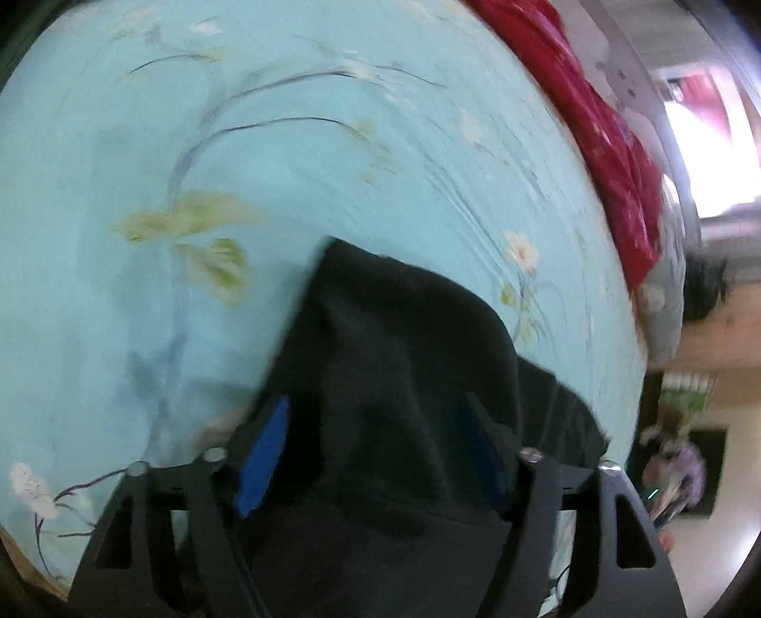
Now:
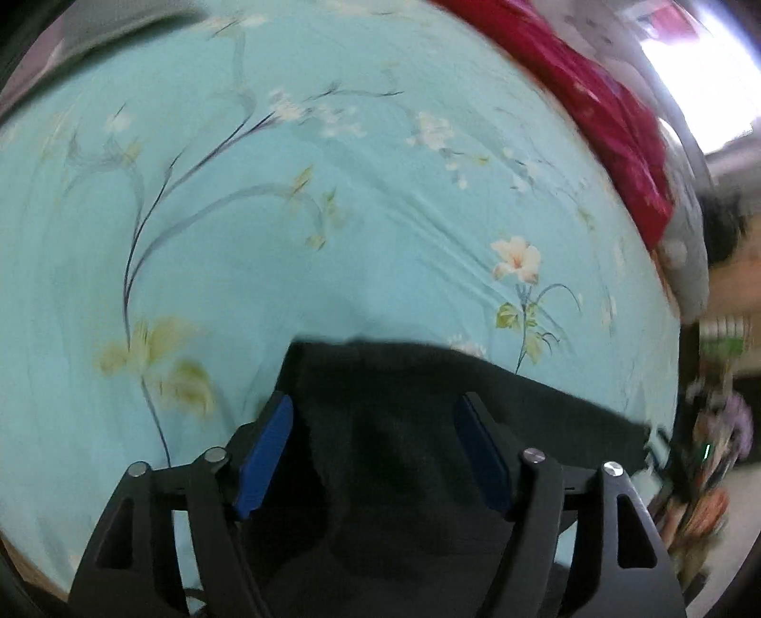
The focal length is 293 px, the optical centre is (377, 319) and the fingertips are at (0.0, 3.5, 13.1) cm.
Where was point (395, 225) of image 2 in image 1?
[433, 188]
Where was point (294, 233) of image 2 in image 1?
[350, 164]
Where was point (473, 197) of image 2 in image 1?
[495, 190]
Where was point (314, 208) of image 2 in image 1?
[370, 151]
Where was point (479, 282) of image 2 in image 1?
[491, 258]
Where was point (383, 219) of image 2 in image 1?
[425, 181]
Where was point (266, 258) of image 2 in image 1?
[324, 176]
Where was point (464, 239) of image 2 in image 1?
[483, 220]
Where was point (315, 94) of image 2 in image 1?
[383, 65]
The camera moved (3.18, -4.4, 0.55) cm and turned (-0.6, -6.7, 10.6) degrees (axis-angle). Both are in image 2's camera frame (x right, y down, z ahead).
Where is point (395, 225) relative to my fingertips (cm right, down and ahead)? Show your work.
Match in image 1: (433, 188)
Lens distortion: too large to triangulate
Depth ~ 18.1 cm
Right of the camera ~ 1.1 cm
Down from the camera ~ -6.1 cm
Offset = (right, down, depth) - fingertips = (1.1, -6.1, 18.1) - (0.0, 3.5, 13.1) = (1.1, -9.6, 5.0) cm
Between the fingers? no
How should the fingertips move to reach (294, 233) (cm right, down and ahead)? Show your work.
Match in image 1: (350, 164)
Lens distortion: too large to triangulate
Depth ~ 15.2 cm
Right of the camera ~ -4.6 cm
Down from the camera ~ -4.8 cm
Offset = (right, down, depth) - fingertips = (-4.6, -4.8, 15.2) - (0.0, 3.5, 13.1) = (-4.6, -8.3, 2.1) cm
Between the fingers? no
